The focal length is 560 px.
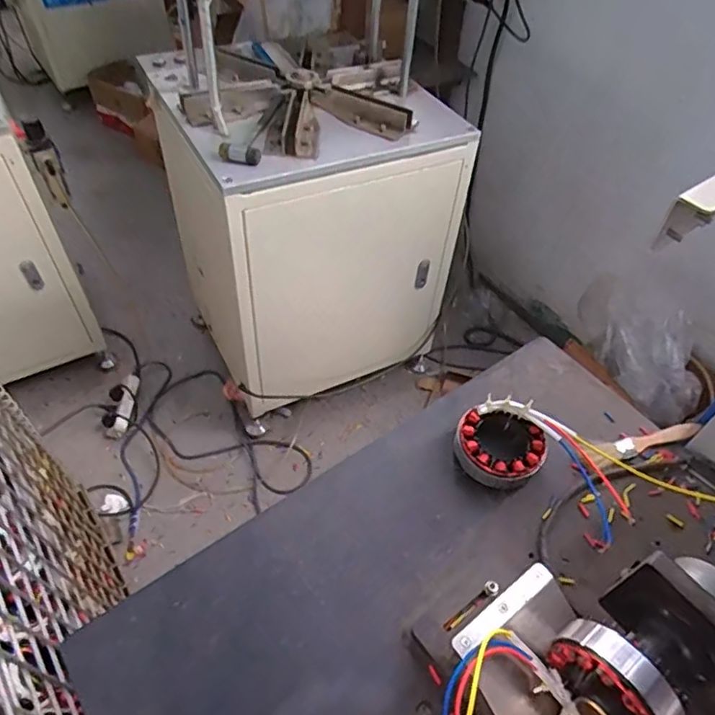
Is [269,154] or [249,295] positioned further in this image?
[249,295]

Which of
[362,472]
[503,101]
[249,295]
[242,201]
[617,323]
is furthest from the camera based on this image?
[503,101]

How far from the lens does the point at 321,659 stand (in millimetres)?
455

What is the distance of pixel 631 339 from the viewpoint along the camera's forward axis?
4.099ft

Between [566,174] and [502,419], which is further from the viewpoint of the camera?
[566,174]

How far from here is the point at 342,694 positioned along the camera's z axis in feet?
1.455

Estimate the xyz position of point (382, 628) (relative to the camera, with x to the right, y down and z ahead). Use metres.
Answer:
(0.021, 0.226, 0.471)

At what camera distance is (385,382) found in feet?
5.273

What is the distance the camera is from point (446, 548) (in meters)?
0.523

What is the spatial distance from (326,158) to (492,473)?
0.714m

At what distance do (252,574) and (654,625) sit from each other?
1.038 feet

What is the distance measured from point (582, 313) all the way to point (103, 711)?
4.146 ft

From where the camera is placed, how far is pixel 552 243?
1695 mm

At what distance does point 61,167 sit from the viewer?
1.269 meters

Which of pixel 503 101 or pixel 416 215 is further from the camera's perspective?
pixel 503 101

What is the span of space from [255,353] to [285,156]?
1.456ft

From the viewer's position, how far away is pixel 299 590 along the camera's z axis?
1.590 feet

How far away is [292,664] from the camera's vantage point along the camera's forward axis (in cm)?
45.1

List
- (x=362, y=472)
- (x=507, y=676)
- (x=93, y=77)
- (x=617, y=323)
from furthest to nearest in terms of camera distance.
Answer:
1. (x=93, y=77)
2. (x=617, y=323)
3. (x=362, y=472)
4. (x=507, y=676)

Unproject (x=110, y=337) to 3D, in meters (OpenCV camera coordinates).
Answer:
(-0.743, -0.060, 1.695)

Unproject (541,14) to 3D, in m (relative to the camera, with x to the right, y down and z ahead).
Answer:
(0.457, -0.852, 1.397)

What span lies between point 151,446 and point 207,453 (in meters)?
0.154

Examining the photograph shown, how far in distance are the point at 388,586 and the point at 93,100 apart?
2.458 m
